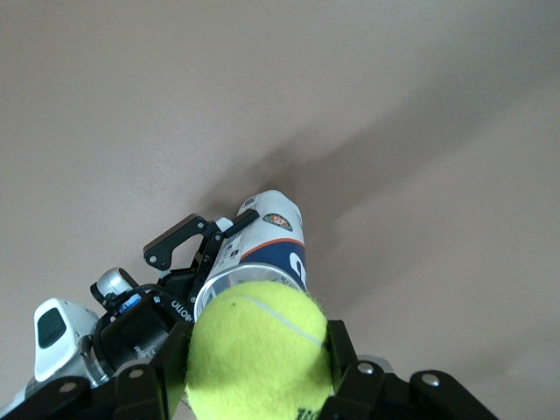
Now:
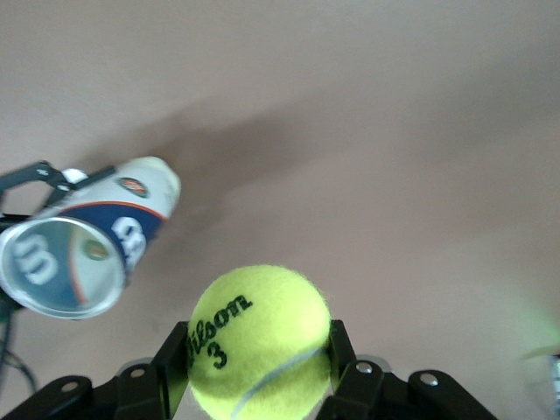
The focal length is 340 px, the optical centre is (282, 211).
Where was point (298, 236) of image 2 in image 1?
[447, 235]
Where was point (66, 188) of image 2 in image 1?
[219, 237]
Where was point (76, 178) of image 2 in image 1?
[224, 221]
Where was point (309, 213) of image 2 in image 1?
[456, 206]
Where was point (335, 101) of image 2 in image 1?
[470, 71]
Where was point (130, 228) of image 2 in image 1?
[298, 263]
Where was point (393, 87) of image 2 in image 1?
[546, 32]
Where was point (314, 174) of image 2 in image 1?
[456, 161]
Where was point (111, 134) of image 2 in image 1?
[233, 170]
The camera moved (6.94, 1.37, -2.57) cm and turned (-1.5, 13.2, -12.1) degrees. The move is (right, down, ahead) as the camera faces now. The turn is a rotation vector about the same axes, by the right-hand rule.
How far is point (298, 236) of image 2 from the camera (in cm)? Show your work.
In image 1: (447, 235)
Lens distortion: small
With the camera's turn undone = (447, 235) rotated by (1.5, -13.2, 12.1) degrees = (352, 248)
Disparity in x = 352 - 298 = 54 px
Pixels from centre = 352 - 282 = 70 px
Depth = (focal length * move right - pixels from centre * move ahead) / disparity = (340 * 6.94 - 70 * (-2.57)) / 54 = (2359.6 - (-179.9)) / 54 = 2539.5 / 54 = 47.0 cm
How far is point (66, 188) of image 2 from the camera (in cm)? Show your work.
In image 1: (219, 237)
Lens distortion: small
With the camera's turn undone = (219, 237) rotated by (1.5, -13.2, 12.1) degrees = (130, 206)
Disparity in x = 130 - 66 = 64 px
Pixels from centre = 130 - 282 = -152 px
Depth = (focal length * move right - pixels from centre * move ahead) / disparity = (340 * 6.94 - (-152) * (-2.57)) / 64 = (2359.6 - 390.64) / 64 = 1968.96 / 64 = 30.8 cm
